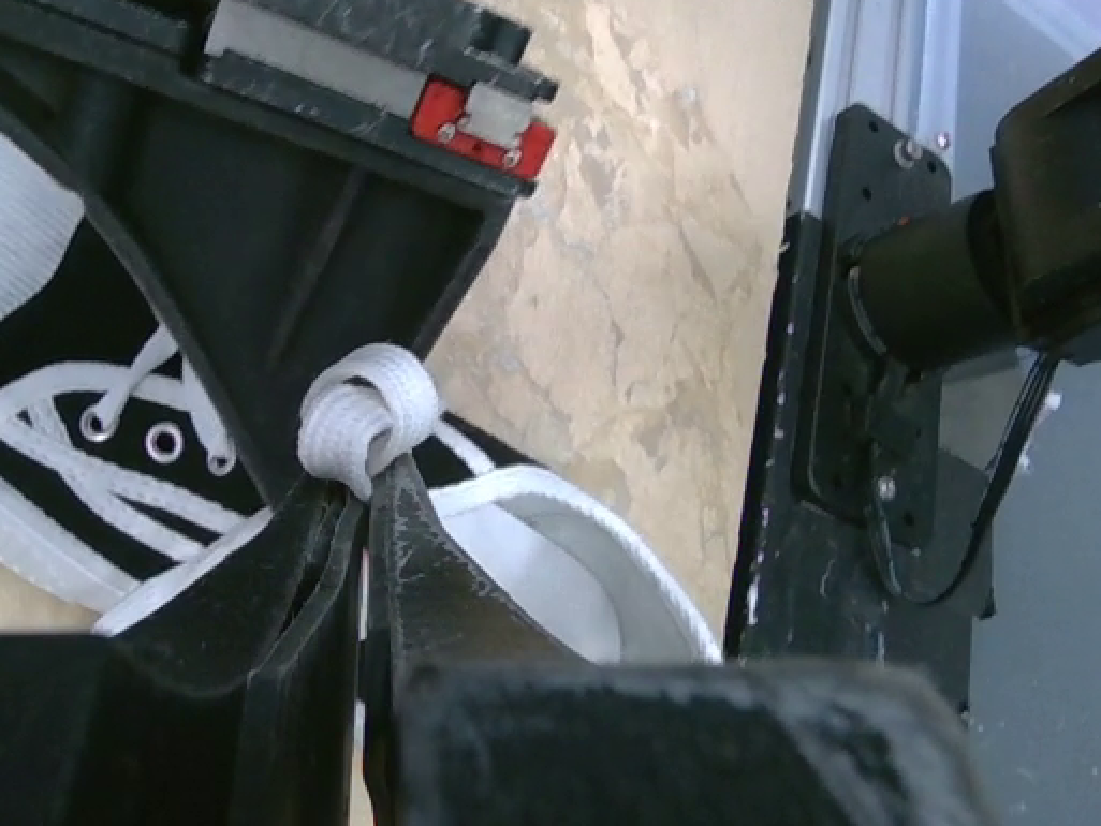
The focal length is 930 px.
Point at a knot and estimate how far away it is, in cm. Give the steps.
Location: (374, 402)
Edge pixels: (310, 473), (417, 361)
Apparent size = √((417 - 310)² + (473 - 361)²) = 155 px
True size ≈ 2.2 cm
Distance = focal length · true size / apparent size = 930 · 2.2 / 155 = 13.2 cm
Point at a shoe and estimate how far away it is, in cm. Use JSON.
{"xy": [26, 397], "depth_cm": 20.7}
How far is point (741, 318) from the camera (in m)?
0.38
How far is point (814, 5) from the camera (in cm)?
47.6
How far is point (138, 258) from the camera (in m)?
0.14
